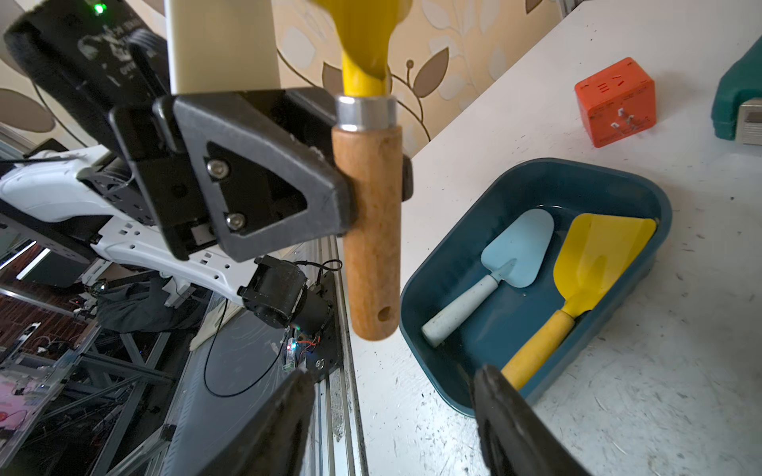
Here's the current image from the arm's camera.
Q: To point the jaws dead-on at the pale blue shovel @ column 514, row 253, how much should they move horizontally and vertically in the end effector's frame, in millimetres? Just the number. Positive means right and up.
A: +144, -69
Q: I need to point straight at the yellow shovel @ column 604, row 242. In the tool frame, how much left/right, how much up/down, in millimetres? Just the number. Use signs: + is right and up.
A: +189, -24
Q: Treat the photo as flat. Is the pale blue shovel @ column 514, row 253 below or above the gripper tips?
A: Above
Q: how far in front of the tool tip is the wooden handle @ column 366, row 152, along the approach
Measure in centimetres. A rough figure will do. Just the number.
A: 2
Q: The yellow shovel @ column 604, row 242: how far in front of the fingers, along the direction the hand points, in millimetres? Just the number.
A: 145
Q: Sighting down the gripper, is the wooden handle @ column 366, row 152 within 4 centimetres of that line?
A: No
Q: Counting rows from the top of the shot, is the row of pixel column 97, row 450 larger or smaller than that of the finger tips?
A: Larger
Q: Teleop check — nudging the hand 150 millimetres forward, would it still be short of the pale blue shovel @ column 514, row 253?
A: Yes
